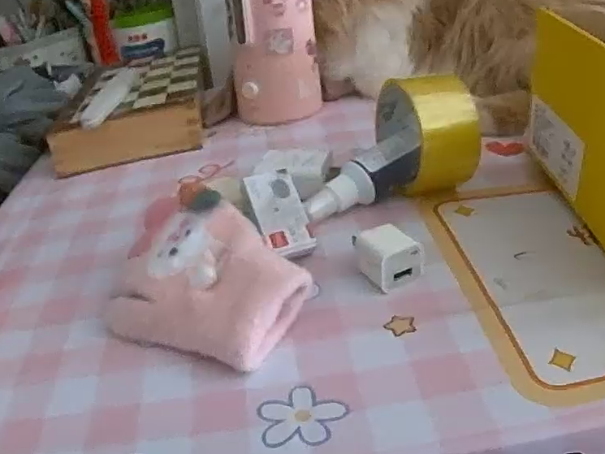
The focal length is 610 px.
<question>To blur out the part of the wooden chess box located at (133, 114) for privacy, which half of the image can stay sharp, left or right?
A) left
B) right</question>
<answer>B)</answer>
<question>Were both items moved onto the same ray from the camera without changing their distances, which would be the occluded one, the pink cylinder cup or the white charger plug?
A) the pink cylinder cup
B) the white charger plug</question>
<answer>A)</answer>
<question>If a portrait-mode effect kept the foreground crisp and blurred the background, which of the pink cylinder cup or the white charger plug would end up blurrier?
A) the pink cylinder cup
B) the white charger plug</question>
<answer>A)</answer>
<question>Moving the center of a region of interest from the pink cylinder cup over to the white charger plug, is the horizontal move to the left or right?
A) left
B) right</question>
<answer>B)</answer>
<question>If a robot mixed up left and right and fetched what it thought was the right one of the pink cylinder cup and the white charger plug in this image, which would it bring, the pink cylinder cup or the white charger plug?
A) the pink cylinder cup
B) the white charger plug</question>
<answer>A)</answer>
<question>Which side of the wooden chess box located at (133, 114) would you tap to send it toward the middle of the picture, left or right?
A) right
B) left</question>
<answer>B)</answer>
